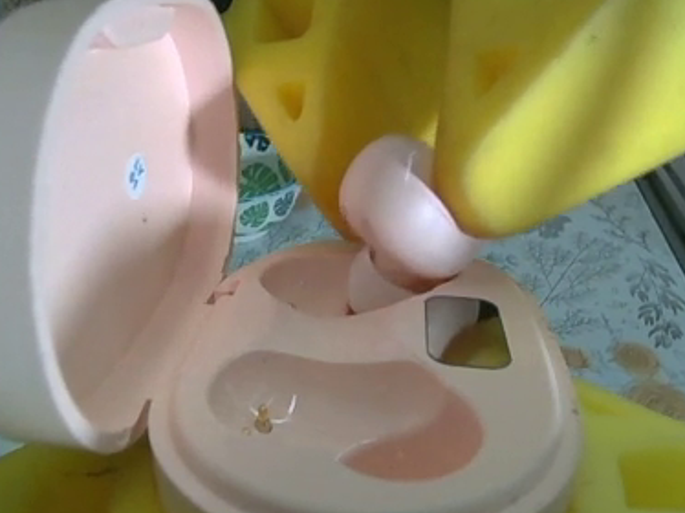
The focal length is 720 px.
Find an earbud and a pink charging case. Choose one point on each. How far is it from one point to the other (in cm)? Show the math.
Earbud: pixel (400, 207), depth: about 7.9 cm
Pink charging case: pixel (372, 422), depth: about 6.8 cm
Offset across the image: about 2.0 cm
Depth offset = 7.9 - 6.8 = 1.1 cm
Straight-line distance = sqrt(offset across the image^2 + depth offset^2) = sqrt(2.0^2 + 1.1^2) = 2.3 cm
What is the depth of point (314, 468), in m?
0.061
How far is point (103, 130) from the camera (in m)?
0.072
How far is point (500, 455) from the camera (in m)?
0.061
